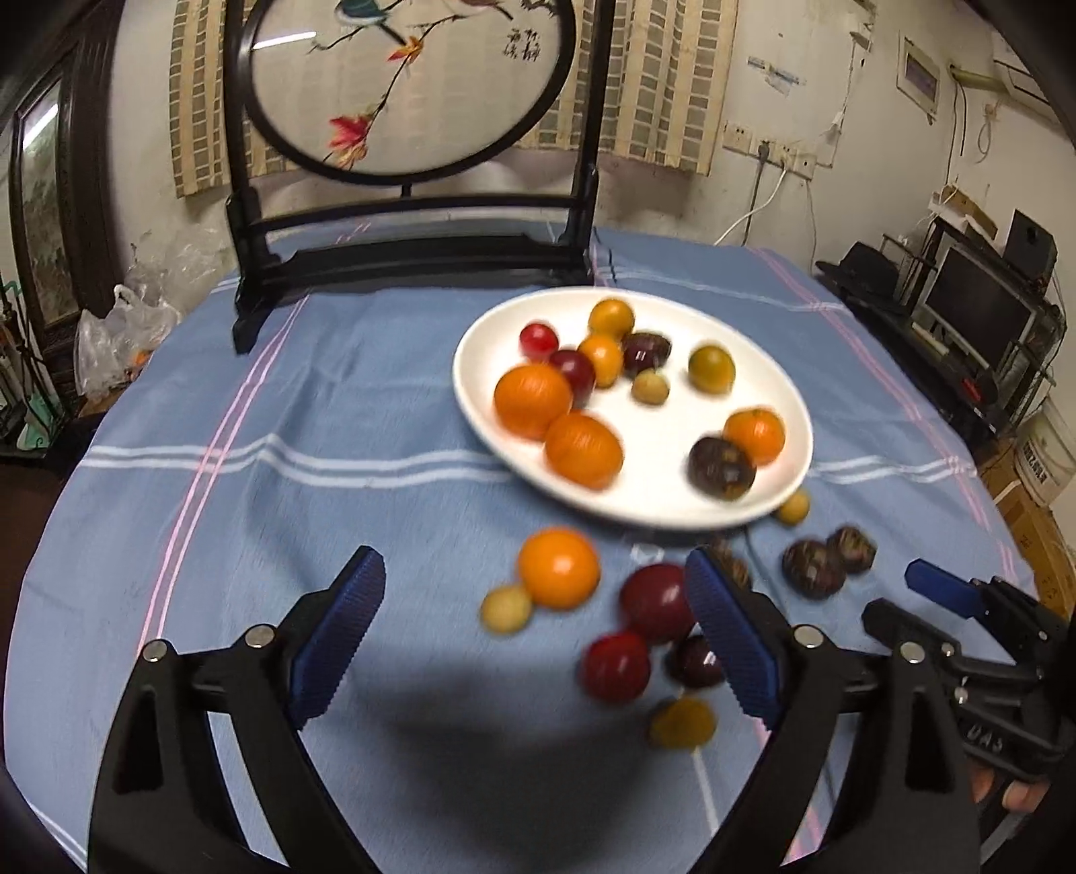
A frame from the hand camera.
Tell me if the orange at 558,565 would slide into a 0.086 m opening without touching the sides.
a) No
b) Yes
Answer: b)
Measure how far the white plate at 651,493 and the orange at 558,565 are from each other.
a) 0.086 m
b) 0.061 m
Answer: a)
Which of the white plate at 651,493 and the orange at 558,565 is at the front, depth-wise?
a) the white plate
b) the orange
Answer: b)
